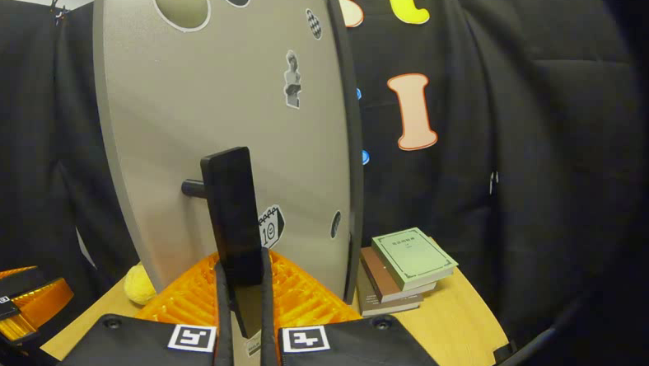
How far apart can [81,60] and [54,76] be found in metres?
0.13

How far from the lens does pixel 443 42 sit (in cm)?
85.7

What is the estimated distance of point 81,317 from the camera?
0.40 metres

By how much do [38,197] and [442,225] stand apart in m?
1.58

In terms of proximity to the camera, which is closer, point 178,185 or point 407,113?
point 178,185

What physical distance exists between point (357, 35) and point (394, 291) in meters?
0.93

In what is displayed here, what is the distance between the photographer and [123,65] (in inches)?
3.36

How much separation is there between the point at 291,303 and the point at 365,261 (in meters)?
0.71

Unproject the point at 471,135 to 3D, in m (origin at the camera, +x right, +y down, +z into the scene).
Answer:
(0.582, -0.171, 0.889)

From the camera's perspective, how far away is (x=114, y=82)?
8.3 cm

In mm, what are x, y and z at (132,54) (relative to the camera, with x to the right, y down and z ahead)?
(-92, -71, 88)

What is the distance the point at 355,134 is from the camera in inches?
15.73

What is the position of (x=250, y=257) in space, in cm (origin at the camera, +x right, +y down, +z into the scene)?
(-3.6, 4.5, 13.0)

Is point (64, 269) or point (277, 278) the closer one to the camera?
point (277, 278)

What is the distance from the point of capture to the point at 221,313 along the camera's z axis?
0.09 meters

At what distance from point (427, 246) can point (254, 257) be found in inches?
28.11

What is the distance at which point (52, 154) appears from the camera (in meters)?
0.51

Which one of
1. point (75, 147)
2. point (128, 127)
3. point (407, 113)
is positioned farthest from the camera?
point (407, 113)

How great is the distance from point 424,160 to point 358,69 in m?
0.45

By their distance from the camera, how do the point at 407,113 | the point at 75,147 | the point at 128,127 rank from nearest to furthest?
the point at 128,127 → the point at 75,147 → the point at 407,113

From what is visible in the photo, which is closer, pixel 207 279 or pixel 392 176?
pixel 207 279

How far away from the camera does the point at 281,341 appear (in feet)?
0.23

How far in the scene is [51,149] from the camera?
0.51 m
